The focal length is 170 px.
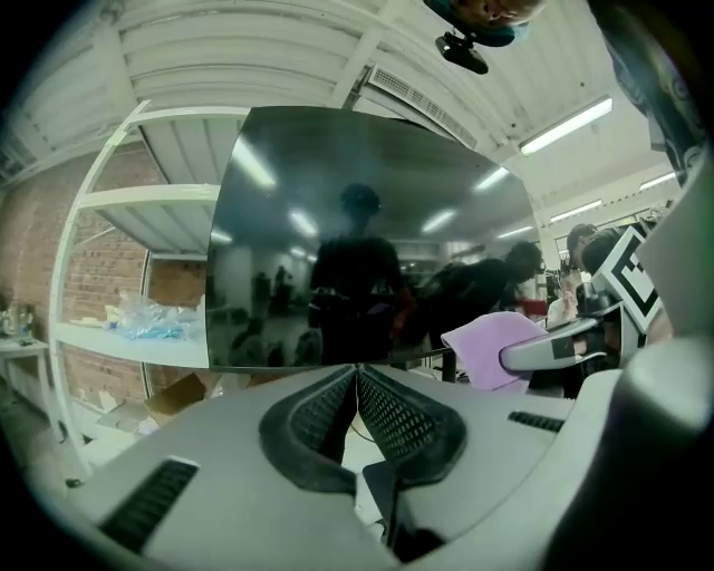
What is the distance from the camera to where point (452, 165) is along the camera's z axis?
18.83 inches

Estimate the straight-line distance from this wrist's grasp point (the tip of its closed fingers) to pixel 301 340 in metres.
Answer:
0.268

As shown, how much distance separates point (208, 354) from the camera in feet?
0.932

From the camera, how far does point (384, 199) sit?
0.407 meters

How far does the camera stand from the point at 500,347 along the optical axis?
13.9 centimetres

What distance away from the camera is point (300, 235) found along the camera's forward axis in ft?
1.166

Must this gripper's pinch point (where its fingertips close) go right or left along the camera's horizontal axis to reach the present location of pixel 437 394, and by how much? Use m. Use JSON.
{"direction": "right", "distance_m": 0.028}

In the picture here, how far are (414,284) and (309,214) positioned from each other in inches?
11.86

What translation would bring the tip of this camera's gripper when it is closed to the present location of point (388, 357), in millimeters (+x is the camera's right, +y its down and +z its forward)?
(71, 125, 264)

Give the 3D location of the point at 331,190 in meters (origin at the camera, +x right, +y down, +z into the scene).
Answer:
(-0.057, -0.225, 0.379)

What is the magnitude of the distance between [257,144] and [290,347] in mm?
531

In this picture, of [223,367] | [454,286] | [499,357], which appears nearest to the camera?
[499,357]

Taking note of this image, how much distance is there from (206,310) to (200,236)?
0.630 metres

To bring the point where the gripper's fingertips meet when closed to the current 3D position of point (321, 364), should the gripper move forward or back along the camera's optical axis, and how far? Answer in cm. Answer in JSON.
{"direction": "forward", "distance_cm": 23.2}

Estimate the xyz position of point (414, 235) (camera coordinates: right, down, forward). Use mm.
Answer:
(154, -120, 416)

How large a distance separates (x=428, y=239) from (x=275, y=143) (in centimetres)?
49.7

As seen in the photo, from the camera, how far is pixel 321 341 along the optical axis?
347 mm

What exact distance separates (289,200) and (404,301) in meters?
0.363

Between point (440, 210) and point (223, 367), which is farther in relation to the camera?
point (440, 210)

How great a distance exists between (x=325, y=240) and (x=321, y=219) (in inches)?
2.05

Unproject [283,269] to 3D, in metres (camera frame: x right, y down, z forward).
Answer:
(-0.152, -0.027, 0.342)

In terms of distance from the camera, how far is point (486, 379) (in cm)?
13.0

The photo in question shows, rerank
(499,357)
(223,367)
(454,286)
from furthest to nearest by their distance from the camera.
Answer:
(454,286)
(223,367)
(499,357)

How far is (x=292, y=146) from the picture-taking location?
0.366 meters

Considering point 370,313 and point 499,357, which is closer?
point 499,357

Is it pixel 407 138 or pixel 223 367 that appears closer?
pixel 223 367

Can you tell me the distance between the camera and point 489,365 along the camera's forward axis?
0.443 ft
